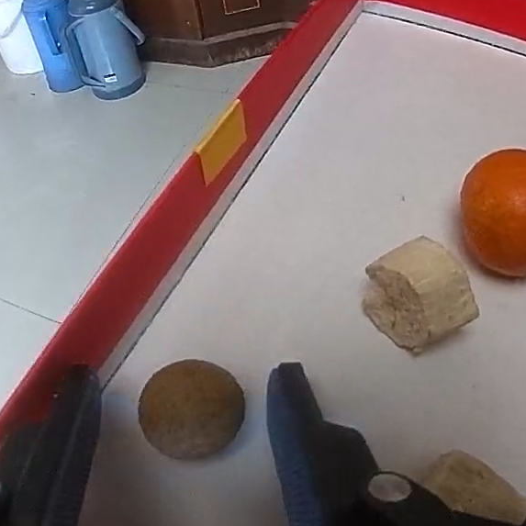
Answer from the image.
Which way could the orange at x=518, y=212 slide in the image and risk hitting the pale chunk at x=420, y=296, left or right?
A: left
B: right
A
If the arm must stay on the far side of the pale chunk at x=420, y=296 from the brown round fruit at x=191, y=403, which side of the pale chunk at x=420, y=296 should it be on, left or right?
A: right
B: left
A
Should a centred tool travel towards or away from the right side of the frame to grab the orange at x=518, y=212?
A: away from
B: towards
B
